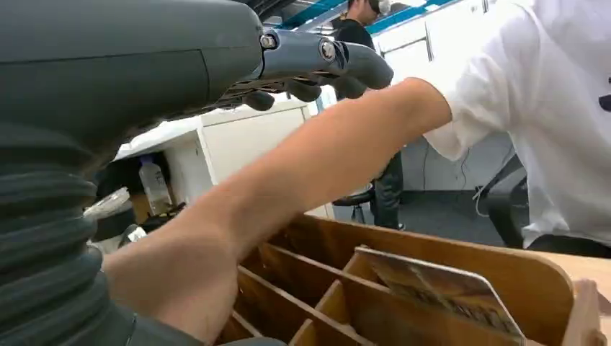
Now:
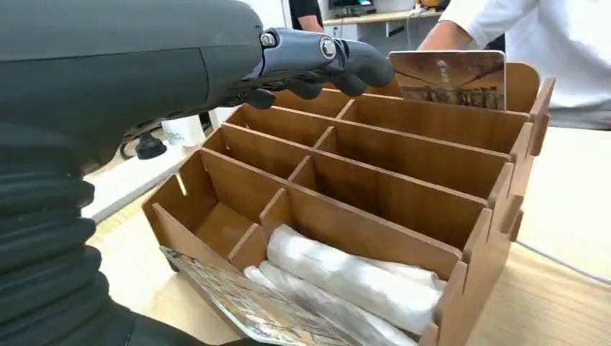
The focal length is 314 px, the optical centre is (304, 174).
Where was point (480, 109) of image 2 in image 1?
[486, 327]
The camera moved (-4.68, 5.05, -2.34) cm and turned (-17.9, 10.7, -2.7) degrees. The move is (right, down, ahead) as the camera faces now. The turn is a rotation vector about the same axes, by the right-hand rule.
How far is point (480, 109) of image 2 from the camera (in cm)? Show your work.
In image 1: (486, 327)
Lens distortion: small
Without the rotation = (486, 327) rotated by (17.9, -10.7, 2.7) degrees = (398, 217)
Parallax in y = 217 - 109 = 108 px
Pixels from centre = 217 - 174 = 43 px
Depth = (focal length * move down - pixels from centre * move ahead) / parallax = (314 * 5.05 - 43 * (-2.34)) / 108 = (1585.7 - (-100.62)) / 108 = 1686.32 / 108 = 15.6 cm
